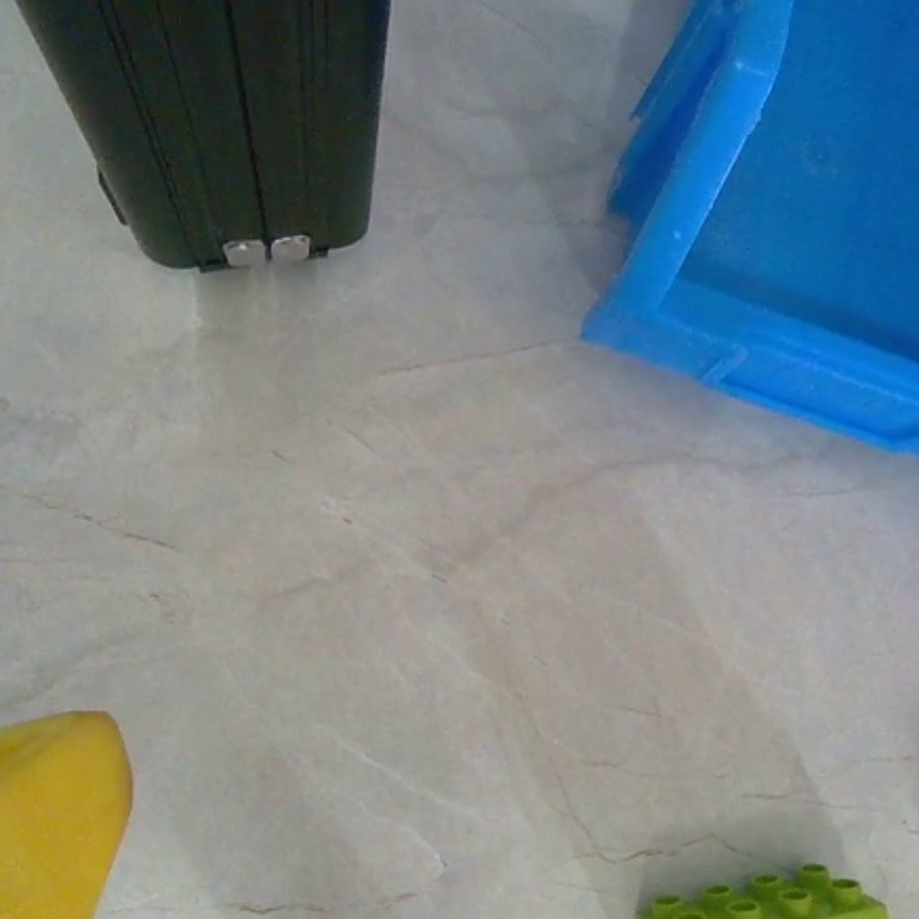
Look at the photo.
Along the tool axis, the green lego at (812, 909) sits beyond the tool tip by 8.0 cm.
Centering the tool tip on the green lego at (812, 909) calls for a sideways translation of 7.8 cm right.
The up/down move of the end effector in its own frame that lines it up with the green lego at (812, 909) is 14.5 cm down.
